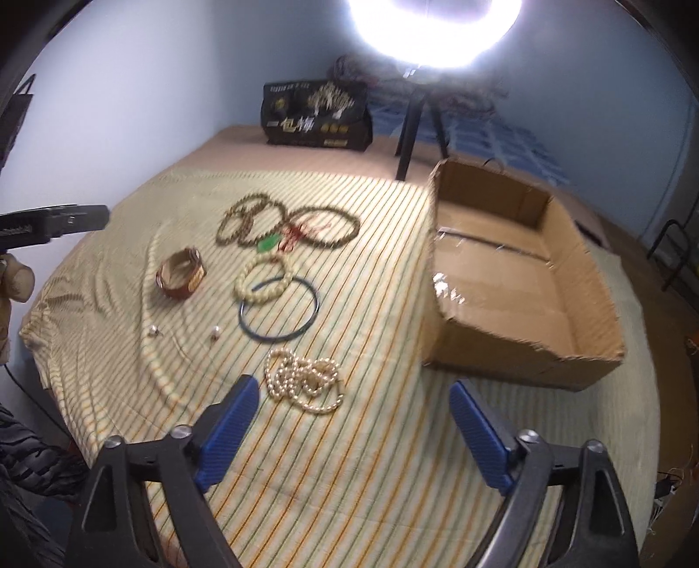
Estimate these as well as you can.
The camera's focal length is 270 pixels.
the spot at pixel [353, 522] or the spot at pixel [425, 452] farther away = spot at pixel [425, 452]
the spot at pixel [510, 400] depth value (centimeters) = 17.2
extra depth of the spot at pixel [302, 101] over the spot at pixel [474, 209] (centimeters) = 10.1
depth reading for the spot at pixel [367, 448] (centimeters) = 15.6
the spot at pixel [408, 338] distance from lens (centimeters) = 20.8
